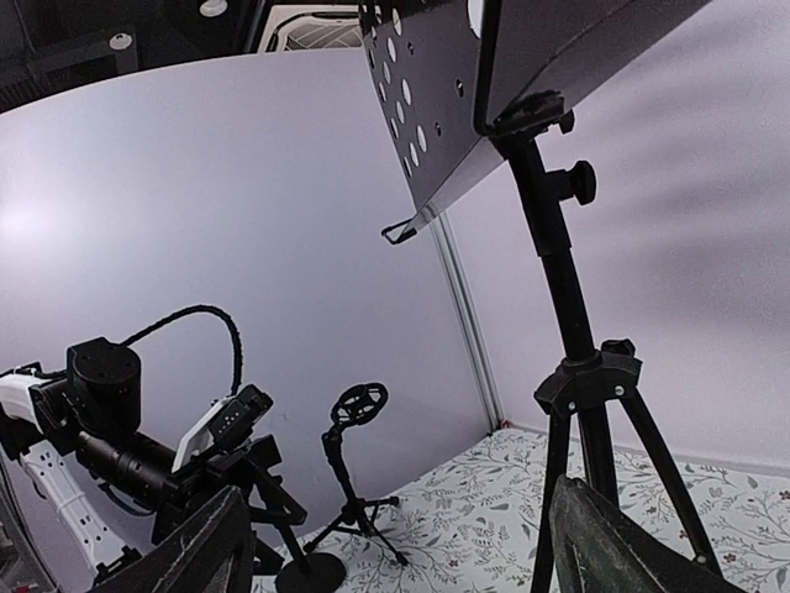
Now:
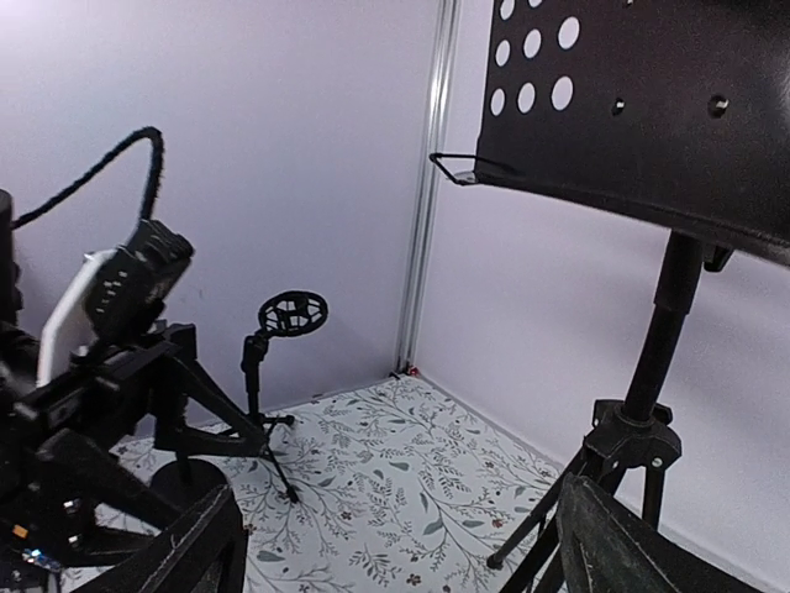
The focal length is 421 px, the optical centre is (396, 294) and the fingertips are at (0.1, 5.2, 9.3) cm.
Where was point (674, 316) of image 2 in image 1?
[557, 257]
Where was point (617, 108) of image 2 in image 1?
[438, 128]
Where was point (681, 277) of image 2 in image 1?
[544, 222]
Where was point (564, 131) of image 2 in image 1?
[433, 165]
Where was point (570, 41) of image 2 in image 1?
[409, 97]
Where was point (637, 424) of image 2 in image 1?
[578, 363]
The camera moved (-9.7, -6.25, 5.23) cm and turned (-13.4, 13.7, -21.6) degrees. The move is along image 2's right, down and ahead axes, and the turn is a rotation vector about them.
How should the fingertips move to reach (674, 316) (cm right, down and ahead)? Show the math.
Match in image 1: (557, 257)
Lens distortion: too large to triangulate
Depth: about 18.7 cm
Right of the camera: about 14.5 cm
Down from the camera: about 1.2 cm
From the fingertips = (right, down, depth) - fingertips = (14.5, 1.2, 18.7) - (0.1, 5.2, 9.3) = (14.4, -4.0, 9.4) cm
If I closed now, would that point be between the fingertips? no
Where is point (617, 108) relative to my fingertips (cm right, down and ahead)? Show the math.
Match in image 1: (438, 128)
Lens distortion: too large to triangulate
Depth: about 18.2 cm
Right of the camera: about 11.4 cm
Down from the camera: about -9.6 cm
From the fingertips = (right, down, depth) - fingertips = (11.4, -9.6, 18.2) - (0.1, 5.2, 9.3) = (11.3, -14.8, 8.9) cm
If I closed now, would that point be between the fingertips? no
